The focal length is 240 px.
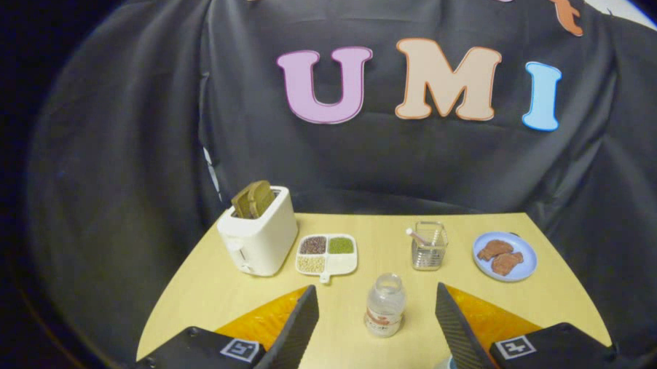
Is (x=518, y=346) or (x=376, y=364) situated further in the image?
(x=376, y=364)

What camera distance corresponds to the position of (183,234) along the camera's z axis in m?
0.811

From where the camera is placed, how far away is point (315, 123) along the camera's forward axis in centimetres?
77.4

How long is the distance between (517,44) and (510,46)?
40 mm

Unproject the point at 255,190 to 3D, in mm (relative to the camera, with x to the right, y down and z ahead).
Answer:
(-168, 13, 528)

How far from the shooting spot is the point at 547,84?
0.511 m

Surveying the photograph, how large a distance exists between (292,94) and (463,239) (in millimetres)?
746

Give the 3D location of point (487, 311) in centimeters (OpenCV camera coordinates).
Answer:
(7.6, 7.4, 8.4)

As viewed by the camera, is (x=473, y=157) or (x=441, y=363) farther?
(x=473, y=157)

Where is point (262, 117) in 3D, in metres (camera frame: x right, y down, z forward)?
(-0.239, -0.265, 0.788)

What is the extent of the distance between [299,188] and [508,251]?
2.424 ft

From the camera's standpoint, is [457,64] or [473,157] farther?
[473,157]

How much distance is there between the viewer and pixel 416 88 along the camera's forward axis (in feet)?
2.134

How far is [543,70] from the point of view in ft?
1.618

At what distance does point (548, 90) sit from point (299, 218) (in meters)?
1.042

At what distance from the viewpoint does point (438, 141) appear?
28.36 inches

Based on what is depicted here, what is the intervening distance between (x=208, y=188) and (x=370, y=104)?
723 mm

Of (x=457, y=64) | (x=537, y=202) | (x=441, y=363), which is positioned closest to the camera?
(x=441, y=363)

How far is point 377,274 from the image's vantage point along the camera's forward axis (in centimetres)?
51.5

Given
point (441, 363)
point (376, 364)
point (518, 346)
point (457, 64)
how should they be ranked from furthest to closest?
point (457, 64) > point (376, 364) > point (441, 363) > point (518, 346)

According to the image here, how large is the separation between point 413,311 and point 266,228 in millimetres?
364

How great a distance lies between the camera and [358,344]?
13.63 inches

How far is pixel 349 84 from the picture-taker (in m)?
0.687
